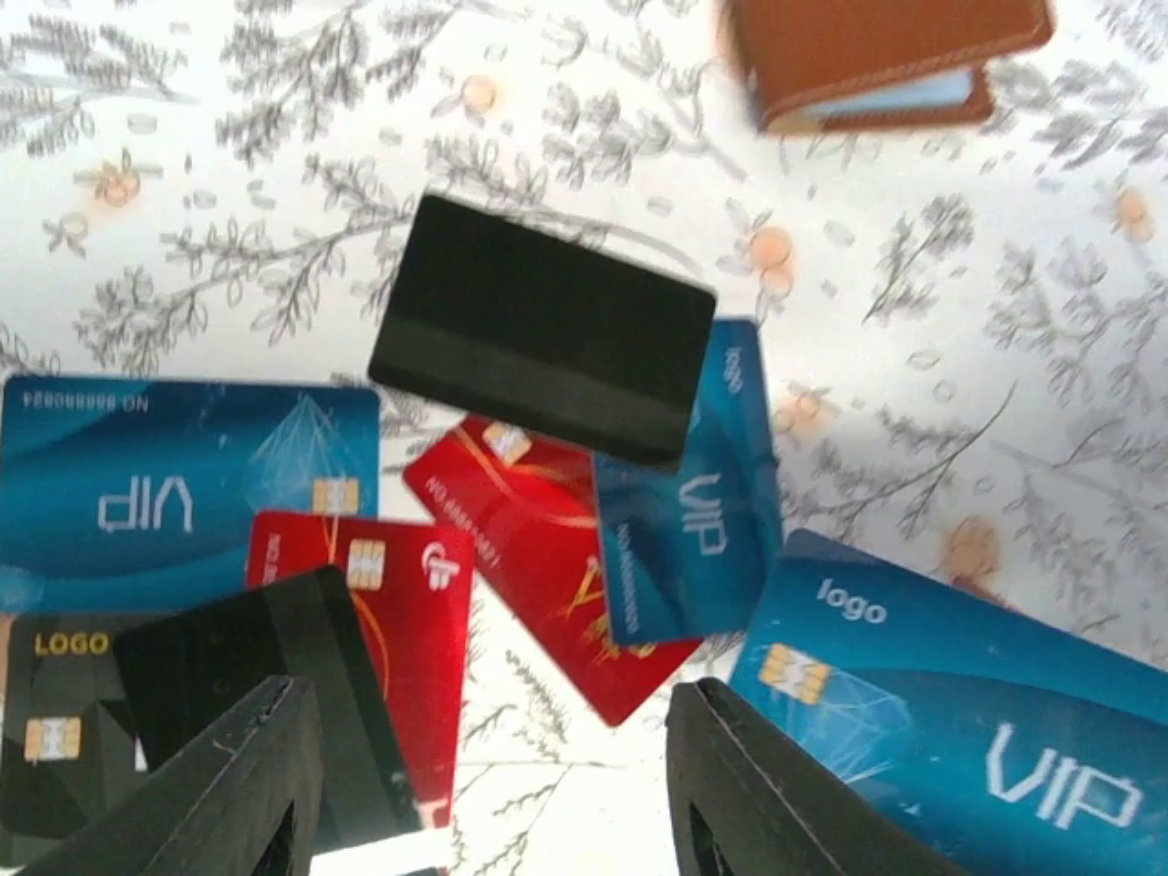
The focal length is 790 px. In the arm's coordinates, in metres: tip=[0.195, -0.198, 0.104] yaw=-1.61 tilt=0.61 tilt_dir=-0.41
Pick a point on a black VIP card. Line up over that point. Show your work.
Black VIP card: at (283, 630)
Going straight down, the gripper lands at: (398, 631)
Error right in the image ≈ -0.027 m
Error up in the image ≈ 0.001 m
Image right, in the arm's axes = (cos(yaw), sin(yaw)) = (cos(-1.61), sin(-1.61)) = (-0.039, -0.999)
Image up, in the arm's axes = (-sin(yaw), cos(yaw)) = (0.999, -0.039)
Move = error right × image right + error up × image up = -0.027 × (-0.039, -0.999) + 0.001 × (0.999, -0.039) = (0.002, 0.027) m
Target = tip + move = (0.195, -0.198) + (0.002, 0.027) = (0.197, -0.171) m
Length of the move = √(0.002² + 0.027²) = 0.027 m
Lined up before the move (within 0.02 m)? 0.027 ≥ 0.02, so no
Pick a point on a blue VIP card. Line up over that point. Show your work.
Blue VIP card: at (143, 466)
Going straight down, the gripper lands at: (398, 631)
Error right in the image ≈ -0.060 m
Error up in the image ≈ 0.040 m
Image right, in the arm's axes = (cos(yaw), sin(yaw)) = (cos(-1.61), sin(-1.61)) = (-0.039, -0.999)
Image up, in the arm's axes = (-sin(yaw), cos(yaw)) = (0.999, -0.039)
Move = error right × image right + error up × image up = -0.060 × (-0.039, -0.999) + 0.040 × (0.999, -0.039) = (0.042, 0.058) m
Target = tip + move = (0.195, -0.198) + (0.042, 0.058) = (0.237, -0.140) m
Length of the move = √(0.042² + 0.058²) = 0.072 m
Lined up before the move (within 0.02 m)? 0.072 ≥ 0.02, so no
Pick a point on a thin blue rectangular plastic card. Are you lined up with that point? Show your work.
Thin blue rectangular plastic card: at (692, 521)
Going straight down, the gripper lands at: (398, 631)
Error right in the image ≈ 0.079 m
Error up in the image ≈ 0.026 m
Image right, in the arm's axes = (cos(yaw), sin(yaw)) = (cos(-1.61), sin(-1.61)) = (-0.039, -0.999)
Image up, in the arm's axes = (-sin(yaw), cos(yaw)) = (0.999, -0.039)
Move = error right × image right + error up × image up = 0.079 × (-0.039, -0.999) + 0.026 × (0.999, -0.039) = (0.023, -0.080) m
Target = tip + move = (0.195, -0.198) + (0.023, -0.080) = (0.218, -0.278) m
Length of the move = √(0.023² + (-0.080)²) = 0.083 m
Lined up (within 0.02 m)? 0.083 ≥ 0.02, so no
